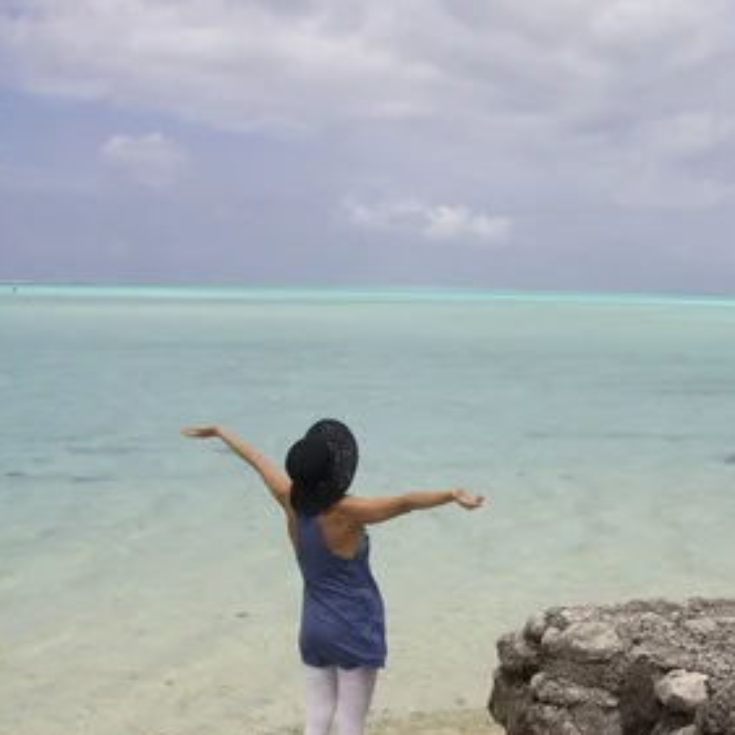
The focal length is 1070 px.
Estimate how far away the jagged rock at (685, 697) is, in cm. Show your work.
Opposite edges: (655, 694), (709, 694)
Real span ≈ 27.7 cm
Span in the image = 709 − 655 = 54 px
Distance = focal length × real span / span in the image = 1070 × 27.7 / 54 = 548.9 cm
